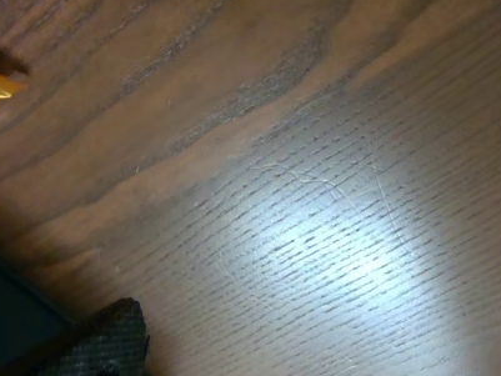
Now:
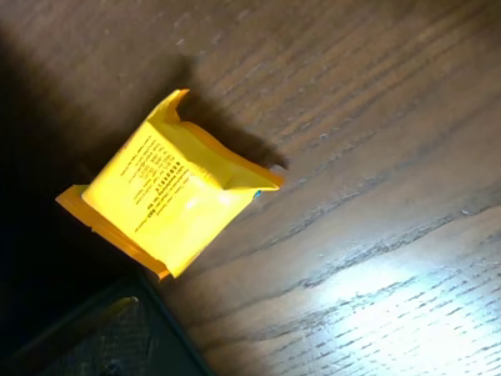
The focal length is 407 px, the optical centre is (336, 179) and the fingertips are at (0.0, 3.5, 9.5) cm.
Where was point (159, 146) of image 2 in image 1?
out of view
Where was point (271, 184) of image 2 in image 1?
[2, 91]
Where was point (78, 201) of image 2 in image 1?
out of view
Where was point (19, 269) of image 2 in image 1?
out of view
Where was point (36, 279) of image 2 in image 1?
out of view
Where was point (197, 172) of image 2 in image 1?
out of view
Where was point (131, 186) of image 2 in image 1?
out of view
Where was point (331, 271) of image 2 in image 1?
[110, 185]
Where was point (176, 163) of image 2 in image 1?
out of view
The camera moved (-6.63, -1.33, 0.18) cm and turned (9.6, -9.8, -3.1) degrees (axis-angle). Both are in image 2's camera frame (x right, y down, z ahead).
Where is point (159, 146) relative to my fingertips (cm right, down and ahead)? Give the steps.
In image 1: out of view, so can't triangulate
Depth ≈ 15.1 cm
Right of the camera = (x − centre x) × depth / focal length = (159 − 336) × 15.1 / 407 = -6.6 cm
Down from the camera = (y − centre y) × depth / focal length = (146 − 179) × 15.1 / 407 = -1.2 cm
Offset = (right, down, depth) − fingertips = (-6.6, -1.2, 15.1) − (0.0, 3.5, 9.5) = (-6.6, -4.7, 5.6) cm
Between the fingers? no
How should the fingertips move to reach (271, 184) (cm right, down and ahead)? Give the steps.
In image 1: (2, 91)
Lens distortion: small
With the camera's turn undone = (2, 91) rotated by (-9.6, 9.8, 3.1) degrees = (114, 153)
Shift in x = 114 − 271 = -157 px
Pixels from centre = 114 − 336 = -222 px
Depth = (focal length × move right − pixels from centre × move ahead) / shift = (407 × (-6.63) − (-222) × 0.18) / (-157) = (-2698.41 − (-39.96)) / (-157) = -2658.45 / (-157) = 16.9 cm
Right of the camera = (x − centre x) × depth / focal length = (271 − 336) × 16.9 / 407 = -2.7 cm
Down from the camera = (y − centre y) × depth / focal length = (184 − 179) × 16.9 / 407 = 0.2 cm
Offset = (right, down, depth) − fingertips = (-2.7, 0.2, 16.9) − (0.0, 3.5, 9.5) = (-2.7, -3.3, 7.4) cm
Between the fingers? no
